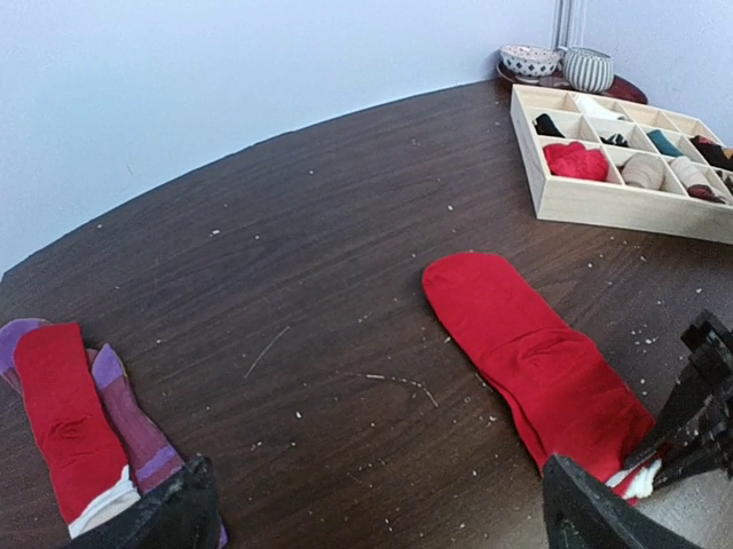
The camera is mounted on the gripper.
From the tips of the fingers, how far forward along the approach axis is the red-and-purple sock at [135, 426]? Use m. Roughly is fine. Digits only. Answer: 0.11
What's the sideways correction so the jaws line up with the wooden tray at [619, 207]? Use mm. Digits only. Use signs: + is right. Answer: 239
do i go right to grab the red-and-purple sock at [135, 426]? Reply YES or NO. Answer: NO
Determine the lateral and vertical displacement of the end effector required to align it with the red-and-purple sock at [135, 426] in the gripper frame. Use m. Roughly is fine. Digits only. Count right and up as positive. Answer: (-0.18, -0.11)
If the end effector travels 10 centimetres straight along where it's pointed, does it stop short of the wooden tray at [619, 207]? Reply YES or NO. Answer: YES
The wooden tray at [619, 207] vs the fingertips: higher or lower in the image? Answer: higher
